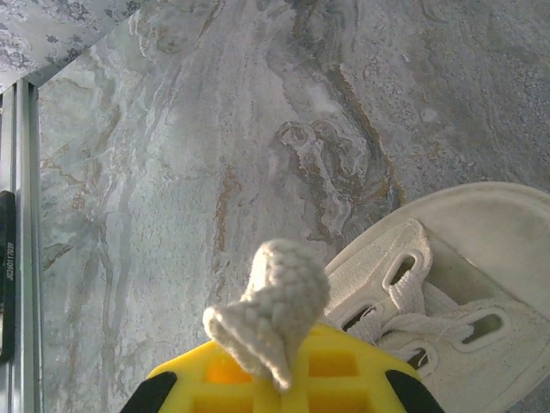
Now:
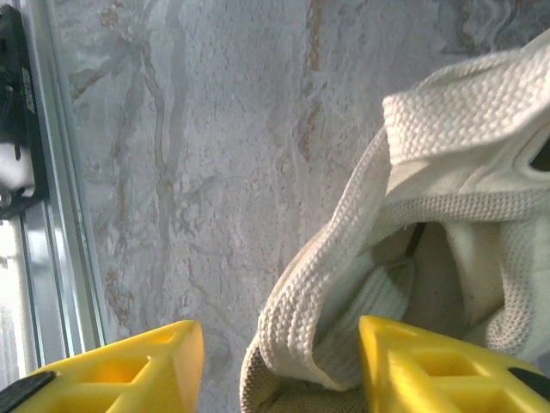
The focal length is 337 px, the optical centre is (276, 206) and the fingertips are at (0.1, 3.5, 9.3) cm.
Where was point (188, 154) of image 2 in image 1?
[128, 320]
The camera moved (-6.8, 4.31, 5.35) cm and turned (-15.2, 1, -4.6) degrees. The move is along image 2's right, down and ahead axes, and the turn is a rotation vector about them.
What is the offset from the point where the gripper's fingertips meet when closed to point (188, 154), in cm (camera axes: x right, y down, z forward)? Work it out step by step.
Same point in image 1: (128, 320)
Lens distortion: small
Without the rotation = (128, 320) rotated by (15.2, -1, 4.6) degrees = (123, 215)
Parallax in x = 123 - 188 = -65 px
Pixels from centre = 123 - 276 = -153 px
Depth = (focal length * move right - pixels from centre * move ahead) / parallax = (337 * (-6.8) - (-153) * 5.35) / (-65) = (-2291.6 - (-818.55)) / (-65) = -1473.05 / (-65) = 22.7 cm
Right of the camera = (x - centre x) * depth / focal length = (188 - 276) * 22.7 / 337 = -5.9 cm
Down from the camera = (y - centre y) * depth / focal length = (154 - 206) * 22.7 / 337 = -3.5 cm
Offset = (right, down, depth) - fingertips = (-5.9, -3.5, 22.7) - (0.1, 3.5, 9.3) = (-6.0, -7.0, 13.4) cm
Between the fingers? no
